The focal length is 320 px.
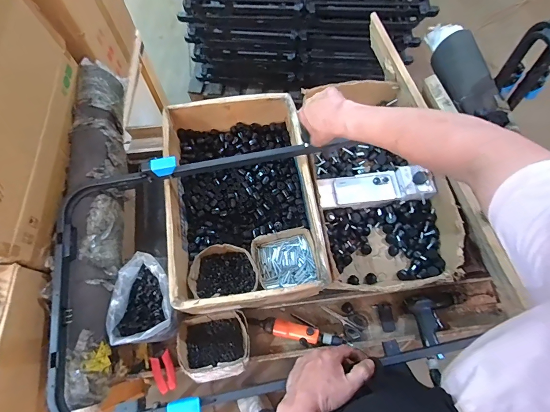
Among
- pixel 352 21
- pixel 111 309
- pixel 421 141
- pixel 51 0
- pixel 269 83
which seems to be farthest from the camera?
pixel 269 83

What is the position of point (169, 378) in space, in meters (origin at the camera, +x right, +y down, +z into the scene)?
(-0.254, 0.415, 0.779)

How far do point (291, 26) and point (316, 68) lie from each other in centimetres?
36.9

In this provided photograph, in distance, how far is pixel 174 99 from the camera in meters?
2.186

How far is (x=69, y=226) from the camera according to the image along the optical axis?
27.41 inches

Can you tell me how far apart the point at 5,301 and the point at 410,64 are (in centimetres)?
178.1

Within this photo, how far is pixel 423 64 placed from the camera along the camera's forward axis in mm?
1557

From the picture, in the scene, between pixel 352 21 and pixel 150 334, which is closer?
pixel 150 334

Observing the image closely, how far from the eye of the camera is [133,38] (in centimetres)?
118.1

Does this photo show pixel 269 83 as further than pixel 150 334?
Yes

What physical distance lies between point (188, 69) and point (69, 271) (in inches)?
66.61

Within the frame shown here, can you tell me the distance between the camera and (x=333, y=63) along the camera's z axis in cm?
161.7

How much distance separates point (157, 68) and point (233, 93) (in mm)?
620

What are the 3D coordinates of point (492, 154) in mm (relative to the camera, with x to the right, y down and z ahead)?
(257, -61, 383)

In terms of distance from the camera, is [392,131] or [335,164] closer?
[392,131]

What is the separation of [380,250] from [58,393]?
77.2 cm

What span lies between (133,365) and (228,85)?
143.0cm

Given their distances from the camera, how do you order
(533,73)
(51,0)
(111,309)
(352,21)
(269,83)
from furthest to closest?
(269,83), (352,21), (533,73), (51,0), (111,309)

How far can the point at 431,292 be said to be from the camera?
2.833 feet

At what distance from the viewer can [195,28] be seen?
1.472 meters

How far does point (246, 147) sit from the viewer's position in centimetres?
94.0

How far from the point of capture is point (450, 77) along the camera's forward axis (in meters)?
0.928

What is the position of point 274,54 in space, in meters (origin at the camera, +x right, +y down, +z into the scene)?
(-0.001, -0.747, 1.604)
